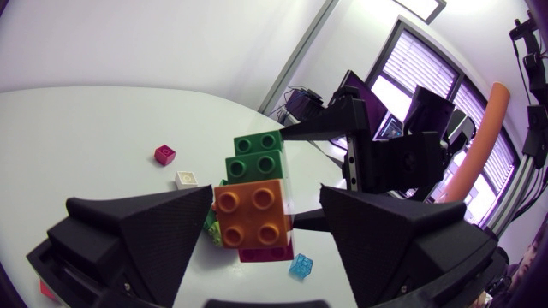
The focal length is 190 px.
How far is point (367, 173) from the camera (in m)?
0.154
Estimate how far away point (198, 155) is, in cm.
43.0
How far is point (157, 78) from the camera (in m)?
0.624
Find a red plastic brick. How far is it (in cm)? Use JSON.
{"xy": [164, 154], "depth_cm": 34.1}
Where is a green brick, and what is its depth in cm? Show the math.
Pixel: (265, 141)
Edges: (235, 145), (281, 139)
Apparent span = √((281 − 235)² + (145 − 139)²) = 46 px
Physical span ≈ 3.0 cm
Distance from the camera = focal length × physical span / apparent span = 190 × 3.0 / 46 = 12.4 cm
